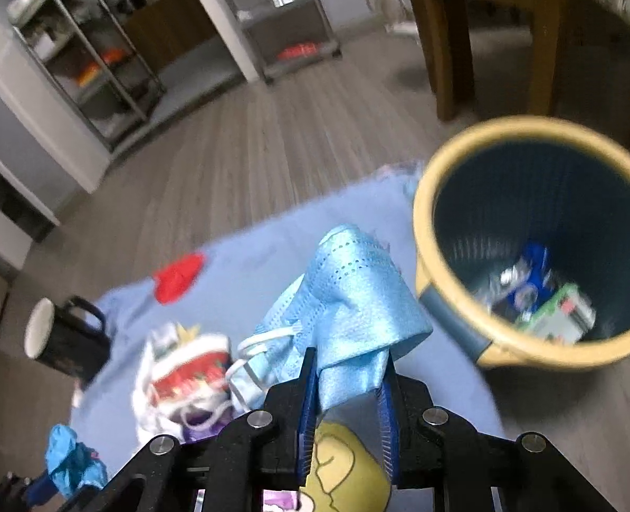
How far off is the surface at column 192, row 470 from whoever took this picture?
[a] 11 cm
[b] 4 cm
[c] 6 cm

c

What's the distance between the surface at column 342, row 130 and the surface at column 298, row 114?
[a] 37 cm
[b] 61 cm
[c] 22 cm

c

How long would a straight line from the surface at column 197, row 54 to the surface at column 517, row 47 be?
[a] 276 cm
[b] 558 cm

a

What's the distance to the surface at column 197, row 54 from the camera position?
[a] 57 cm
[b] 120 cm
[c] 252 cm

c

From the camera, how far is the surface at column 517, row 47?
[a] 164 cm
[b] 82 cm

b

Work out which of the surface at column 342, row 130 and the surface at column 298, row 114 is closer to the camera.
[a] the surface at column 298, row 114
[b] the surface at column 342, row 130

b

